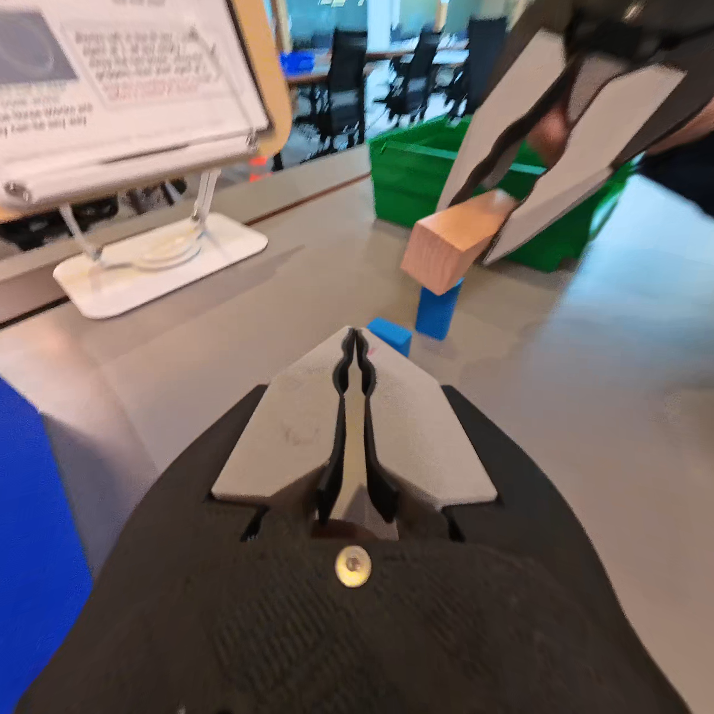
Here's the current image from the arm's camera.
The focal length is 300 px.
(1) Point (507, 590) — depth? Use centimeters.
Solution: 4.7 cm
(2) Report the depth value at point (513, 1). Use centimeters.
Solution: 489.6 cm
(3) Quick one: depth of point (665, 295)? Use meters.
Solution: 0.321 m
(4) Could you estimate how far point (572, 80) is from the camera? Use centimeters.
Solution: 16.6 cm
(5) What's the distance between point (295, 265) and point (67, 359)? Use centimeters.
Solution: 24.4 cm
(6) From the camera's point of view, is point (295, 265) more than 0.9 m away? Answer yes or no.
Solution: No
